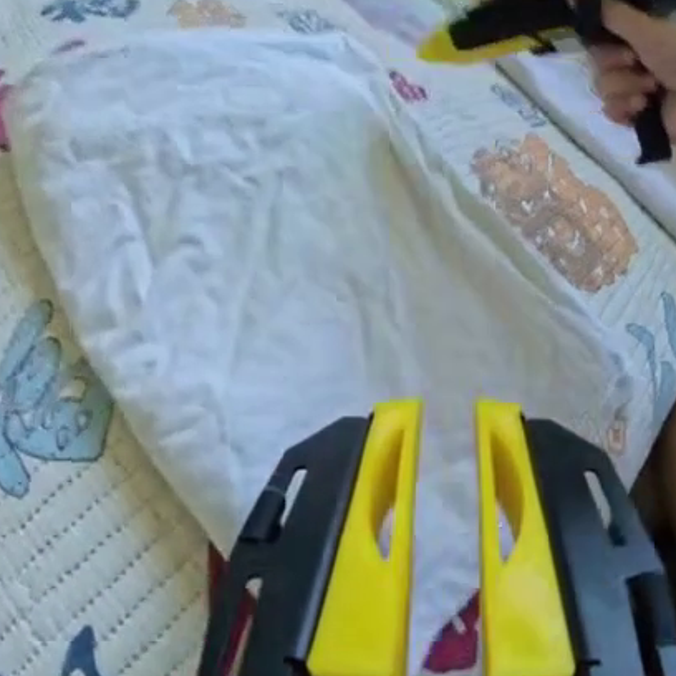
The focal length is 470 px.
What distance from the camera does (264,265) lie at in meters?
0.26

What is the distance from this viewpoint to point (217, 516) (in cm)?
18.5

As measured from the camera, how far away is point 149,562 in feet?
0.55

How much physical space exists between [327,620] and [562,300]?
12.32 inches

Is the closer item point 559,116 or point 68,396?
point 68,396

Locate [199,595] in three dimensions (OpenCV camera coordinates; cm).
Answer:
(-6.0, 10.0, 16.9)

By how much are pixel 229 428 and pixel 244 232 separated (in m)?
0.11

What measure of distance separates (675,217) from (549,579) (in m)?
0.58

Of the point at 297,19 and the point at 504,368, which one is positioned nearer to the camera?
the point at 504,368

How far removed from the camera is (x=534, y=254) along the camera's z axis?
13.27 inches

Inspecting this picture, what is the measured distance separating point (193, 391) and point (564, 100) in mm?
571

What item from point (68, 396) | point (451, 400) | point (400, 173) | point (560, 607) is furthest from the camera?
point (400, 173)

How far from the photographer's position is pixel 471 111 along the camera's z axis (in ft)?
1.41

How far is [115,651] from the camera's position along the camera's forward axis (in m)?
0.15

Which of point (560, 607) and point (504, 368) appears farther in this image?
point (504, 368)

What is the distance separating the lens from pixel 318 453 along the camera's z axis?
0.10 metres

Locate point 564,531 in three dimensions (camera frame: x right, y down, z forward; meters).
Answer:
(0.039, 0.034, 0.072)

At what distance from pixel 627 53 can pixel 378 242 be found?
0.630 ft

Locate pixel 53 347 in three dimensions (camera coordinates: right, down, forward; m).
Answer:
(-0.130, 0.001, 0.197)

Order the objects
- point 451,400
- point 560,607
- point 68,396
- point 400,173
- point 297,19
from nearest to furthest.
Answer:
point 560,607 < point 68,396 < point 451,400 < point 400,173 < point 297,19

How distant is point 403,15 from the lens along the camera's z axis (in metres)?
0.51

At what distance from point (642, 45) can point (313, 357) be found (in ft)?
0.83

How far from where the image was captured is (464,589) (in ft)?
0.65
